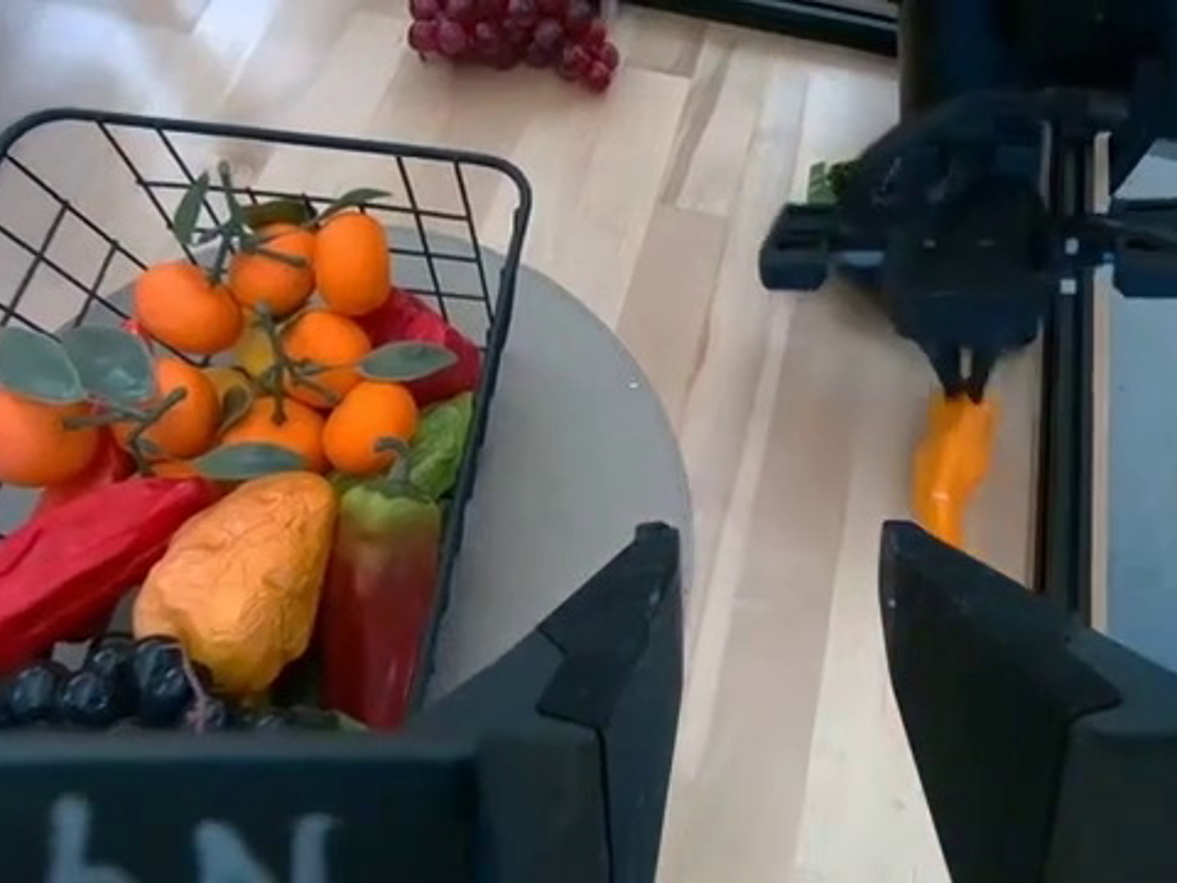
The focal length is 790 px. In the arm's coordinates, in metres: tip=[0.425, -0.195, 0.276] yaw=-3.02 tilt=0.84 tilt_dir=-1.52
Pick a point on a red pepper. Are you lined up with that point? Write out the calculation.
Red pepper: pixel (18, 597)
Where the gripper would land if lowered vertically: (661, 763)
Error right in the image ~ -0.241 m
Error up in the image ~ 0.045 m
Image right, in the arm's axes = (cos(yaw), sin(yaw)) = (cos(-3.02), sin(-3.02)) = (-0.993, -0.121)
Image up, in the arm's axes = (-sin(yaw), cos(yaw)) = (0.121, -0.993)
Move = error right * image right + error up * image up = -0.241 * (-0.993, -0.121) + 0.045 * (0.121, -0.993) = (0.245, -0.016) m
Goal = tip + move = (0.425, -0.195) + (0.245, -0.016) = (0.670, -0.211) m
Length of the move = sqrt(0.245**2 + (-0.016)**2) = 0.246 m
Lined up (within 0.02 m)? 0.246 >= 0.02, so no
